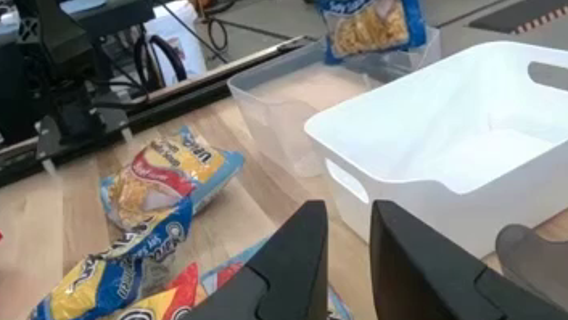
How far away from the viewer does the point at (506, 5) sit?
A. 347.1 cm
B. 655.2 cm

A

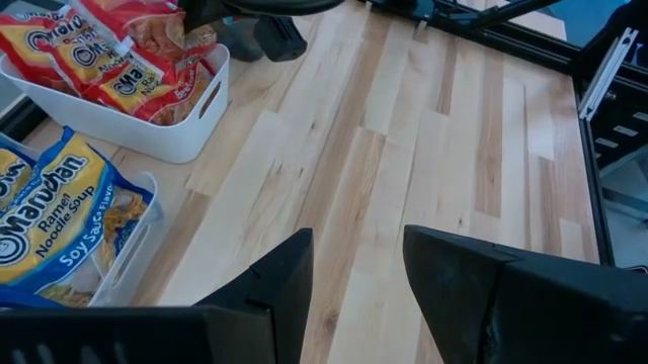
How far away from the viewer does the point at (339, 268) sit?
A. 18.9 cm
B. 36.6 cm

B

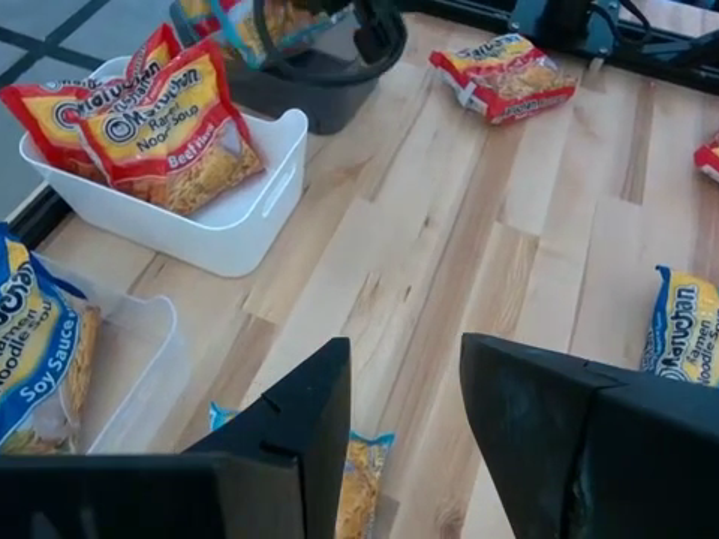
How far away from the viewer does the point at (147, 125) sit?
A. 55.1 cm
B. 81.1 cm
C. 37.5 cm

C

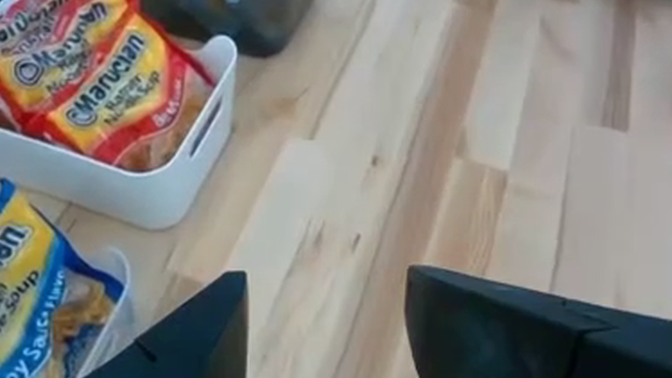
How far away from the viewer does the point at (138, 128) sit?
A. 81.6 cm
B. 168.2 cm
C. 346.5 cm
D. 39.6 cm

D

